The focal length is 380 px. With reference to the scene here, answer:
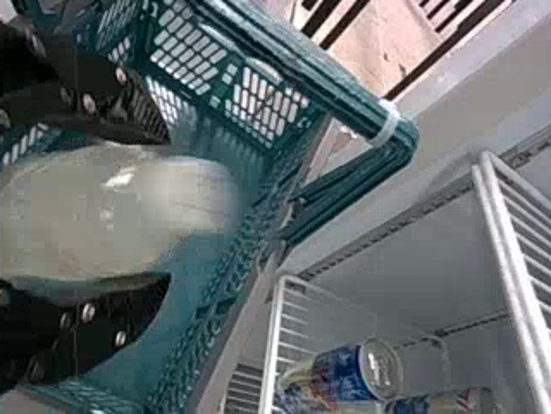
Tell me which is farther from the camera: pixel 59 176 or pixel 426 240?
pixel 426 240

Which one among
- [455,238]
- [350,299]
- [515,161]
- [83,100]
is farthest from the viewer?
[350,299]

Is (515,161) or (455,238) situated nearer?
(515,161)

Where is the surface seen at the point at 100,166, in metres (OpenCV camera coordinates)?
(-0.073, -0.017, 0.159)

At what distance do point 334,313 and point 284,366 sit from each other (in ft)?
0.368

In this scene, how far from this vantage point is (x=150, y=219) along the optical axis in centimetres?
15.6

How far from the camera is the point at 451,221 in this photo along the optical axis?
0.371 m

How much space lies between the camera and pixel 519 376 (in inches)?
19.75

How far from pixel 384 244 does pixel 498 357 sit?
29.4 cm

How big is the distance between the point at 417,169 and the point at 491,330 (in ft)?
1.207

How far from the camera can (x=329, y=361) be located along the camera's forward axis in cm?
35.6

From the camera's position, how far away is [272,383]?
40.3 cm

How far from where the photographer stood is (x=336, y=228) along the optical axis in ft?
1.325

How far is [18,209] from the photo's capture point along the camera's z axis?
0.148 meters

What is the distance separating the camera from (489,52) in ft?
0.815

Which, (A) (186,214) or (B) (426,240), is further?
(B) (426,240)

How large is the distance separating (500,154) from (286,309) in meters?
0.306

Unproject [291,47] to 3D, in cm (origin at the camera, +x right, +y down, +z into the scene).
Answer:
(0.6, -6.1, 14.2)

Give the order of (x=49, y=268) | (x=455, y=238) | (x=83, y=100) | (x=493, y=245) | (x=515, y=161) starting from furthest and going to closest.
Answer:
1. (x=455, y=238)
2. (x=515, y=161)
3. (x=493, y=245)
4. (x=49, y=268)
5. (x=83, y=100)

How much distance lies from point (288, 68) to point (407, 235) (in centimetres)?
30.2

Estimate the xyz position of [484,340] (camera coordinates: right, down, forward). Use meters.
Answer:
(0.317, 0.202, 0.550)

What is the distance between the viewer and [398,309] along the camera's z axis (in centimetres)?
54.6

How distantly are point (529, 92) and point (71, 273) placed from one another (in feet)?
0.980
